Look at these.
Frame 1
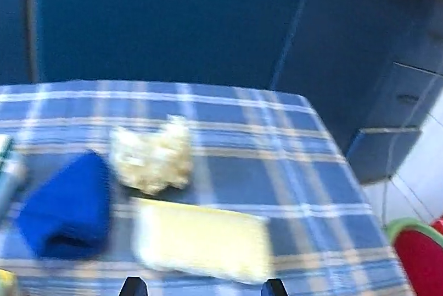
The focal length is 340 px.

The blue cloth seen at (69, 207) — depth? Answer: 19.4 cm
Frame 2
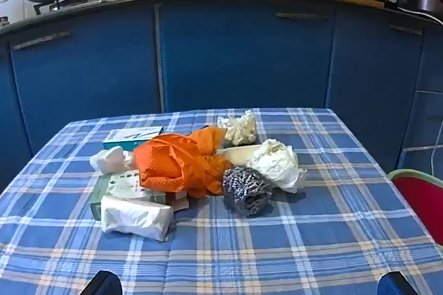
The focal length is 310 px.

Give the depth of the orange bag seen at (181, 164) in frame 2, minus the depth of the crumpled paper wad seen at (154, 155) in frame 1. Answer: 5.8 cm
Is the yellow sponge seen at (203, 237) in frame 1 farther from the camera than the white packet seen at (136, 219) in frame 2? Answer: nope
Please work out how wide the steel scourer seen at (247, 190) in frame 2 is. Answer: 4.8 cm
